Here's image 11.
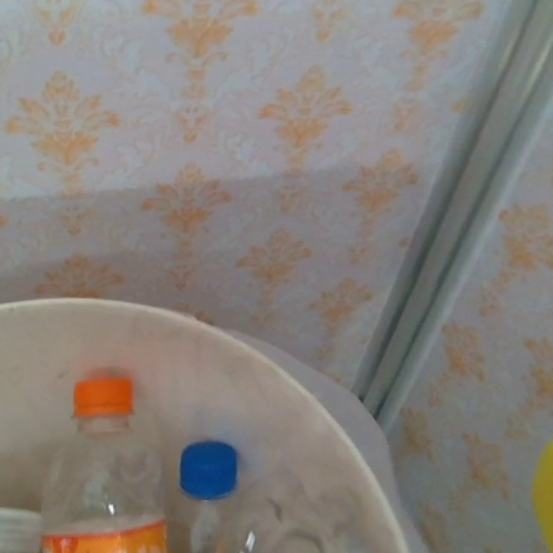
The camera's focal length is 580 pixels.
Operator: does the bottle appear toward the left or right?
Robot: left
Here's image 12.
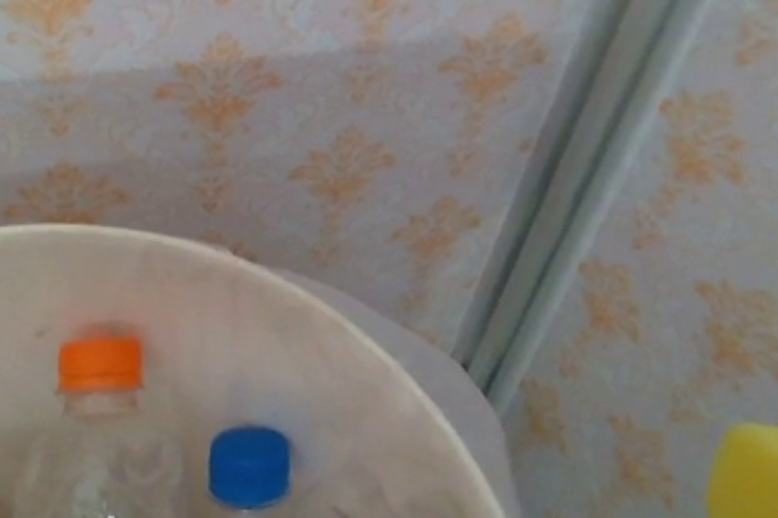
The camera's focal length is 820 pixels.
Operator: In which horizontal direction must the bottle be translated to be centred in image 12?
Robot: right
